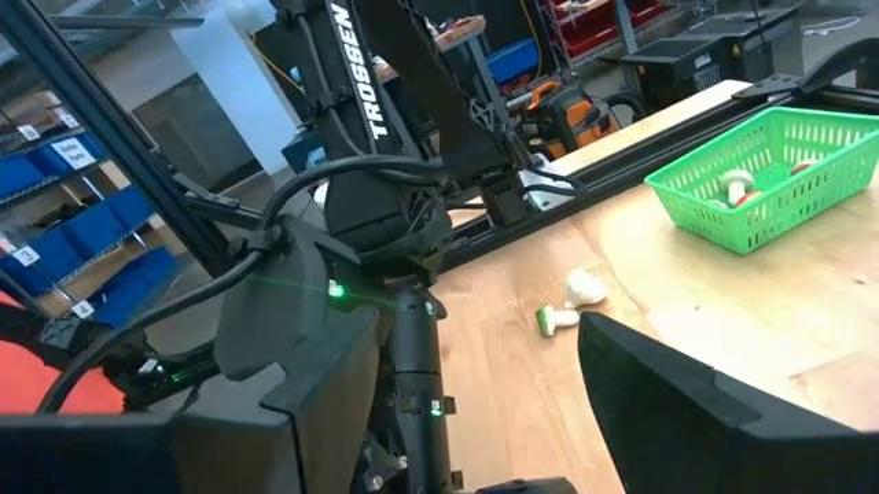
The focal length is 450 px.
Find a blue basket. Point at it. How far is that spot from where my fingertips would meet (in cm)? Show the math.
Where the fingertips would meet: pixel (483, 324), depth ≈ 10.9 cm
Blue basket: pixel (96, 231), depth ≈ 327.5 cm
Forward = object depth - fingertip depth = 327.5 - 10.9 = 316.6 cm
Right of the fingertips ≈ -255.1 cm
Down from the fingertips ≈ -14.8 cm
Total distance = √(forward² + right² + down²) = √(316.6² + (-255.1)² + (-14.8)²) = 406.9 cm
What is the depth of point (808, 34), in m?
2.653
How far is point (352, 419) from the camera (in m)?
0.081
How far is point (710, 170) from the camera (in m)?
0.446
